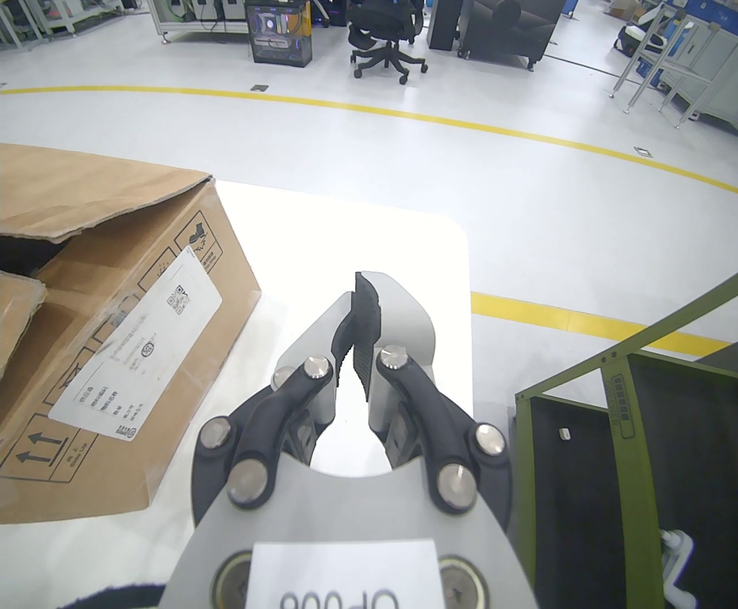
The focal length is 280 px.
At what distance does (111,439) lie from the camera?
7.22 inches

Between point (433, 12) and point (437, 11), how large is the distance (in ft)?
0.121

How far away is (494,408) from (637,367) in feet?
1.554

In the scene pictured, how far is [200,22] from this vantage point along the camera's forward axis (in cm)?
233.5

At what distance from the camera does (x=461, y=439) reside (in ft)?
0.214

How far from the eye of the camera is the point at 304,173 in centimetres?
145.4

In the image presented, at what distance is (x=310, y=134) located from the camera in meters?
1.660

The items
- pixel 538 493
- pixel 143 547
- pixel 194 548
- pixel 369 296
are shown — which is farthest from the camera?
pixel 538 493

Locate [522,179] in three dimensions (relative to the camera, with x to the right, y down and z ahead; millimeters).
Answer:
(924, -660, 1504)

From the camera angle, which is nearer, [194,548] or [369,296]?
[194,548]

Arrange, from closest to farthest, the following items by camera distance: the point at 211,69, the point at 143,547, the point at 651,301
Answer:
the point at 143,547
the point at 651,301
the point at 211,69

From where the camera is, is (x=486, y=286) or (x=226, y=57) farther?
(x=226, y=57)

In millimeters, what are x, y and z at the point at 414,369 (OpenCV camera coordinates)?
(17, 22, 81)

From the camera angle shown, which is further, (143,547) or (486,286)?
(486,286)

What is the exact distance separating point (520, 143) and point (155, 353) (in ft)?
7.136

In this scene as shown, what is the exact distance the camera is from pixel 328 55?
2.378 m

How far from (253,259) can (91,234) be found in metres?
0.199

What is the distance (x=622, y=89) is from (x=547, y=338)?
3.236 meters

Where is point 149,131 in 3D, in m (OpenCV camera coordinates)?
(-1.289, -1.023, 1.635)

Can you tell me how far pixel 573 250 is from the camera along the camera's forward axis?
48.37 inches

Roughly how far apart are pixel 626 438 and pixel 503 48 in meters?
3.261

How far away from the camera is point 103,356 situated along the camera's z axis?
164mm

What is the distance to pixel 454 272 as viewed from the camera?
1.217ft
